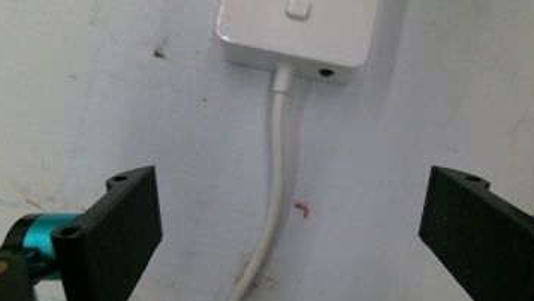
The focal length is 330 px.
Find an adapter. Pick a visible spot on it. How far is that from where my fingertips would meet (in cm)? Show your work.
Where the fingertips would meet: at (289, 201), depth ≈ 11.4 cm
Adapter: at (311, 33), depth ≈ 17.8 cm
Ahead = object depth − fingertip depth = 17.8 − 11.4 = 6.4 cm
Right of the fingertips ≈ 1.8 cm
Down from the fingertips ≈ -8.8 cm
Total distance = √(ahead² + right² + down²) = √(6.4² + 1.8² + (-8.8)²) = 11.0 cm
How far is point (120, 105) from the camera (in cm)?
20.9
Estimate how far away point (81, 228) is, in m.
0.069
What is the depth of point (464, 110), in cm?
20.4
